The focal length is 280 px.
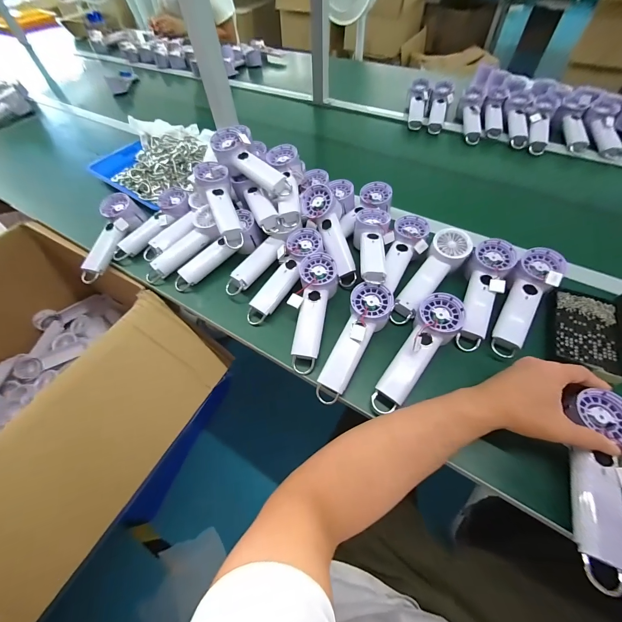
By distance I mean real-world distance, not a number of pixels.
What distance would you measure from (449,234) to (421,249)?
0.05 metres

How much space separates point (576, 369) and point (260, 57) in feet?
5.30

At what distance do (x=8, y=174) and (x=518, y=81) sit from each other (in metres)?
1.89

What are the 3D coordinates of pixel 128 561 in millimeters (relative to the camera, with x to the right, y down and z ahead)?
(-589, 808, 916)

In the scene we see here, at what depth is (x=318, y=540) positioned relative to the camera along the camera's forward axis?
266mm

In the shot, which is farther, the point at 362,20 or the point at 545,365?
the point at 362,20

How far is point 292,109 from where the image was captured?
104.8cm

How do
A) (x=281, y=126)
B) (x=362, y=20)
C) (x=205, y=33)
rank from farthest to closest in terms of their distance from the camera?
(x=362, y=20) > (x=281, y=126) > (x=205, y=33)

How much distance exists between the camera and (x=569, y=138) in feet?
2.50

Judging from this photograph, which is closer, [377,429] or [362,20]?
[377,429]

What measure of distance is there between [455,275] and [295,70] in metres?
1.29

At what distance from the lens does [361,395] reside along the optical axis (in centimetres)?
41.5

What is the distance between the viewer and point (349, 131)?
3.470 ft

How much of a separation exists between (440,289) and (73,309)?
1.05 meters

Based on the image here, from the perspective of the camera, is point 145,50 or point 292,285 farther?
point 145,50

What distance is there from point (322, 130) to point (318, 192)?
71.9 centimetres

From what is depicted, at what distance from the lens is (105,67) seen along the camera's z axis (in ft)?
5.27

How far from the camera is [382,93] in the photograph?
1.61m

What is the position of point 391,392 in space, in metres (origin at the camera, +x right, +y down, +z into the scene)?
(0.109, 0.110, 0.385)

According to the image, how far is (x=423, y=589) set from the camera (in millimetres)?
392

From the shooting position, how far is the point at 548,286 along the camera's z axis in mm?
447

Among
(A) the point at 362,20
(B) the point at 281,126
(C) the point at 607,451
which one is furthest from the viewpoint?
(A) the point at 362,20

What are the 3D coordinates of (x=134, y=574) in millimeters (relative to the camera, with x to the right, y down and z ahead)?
(-564, 844, 909)
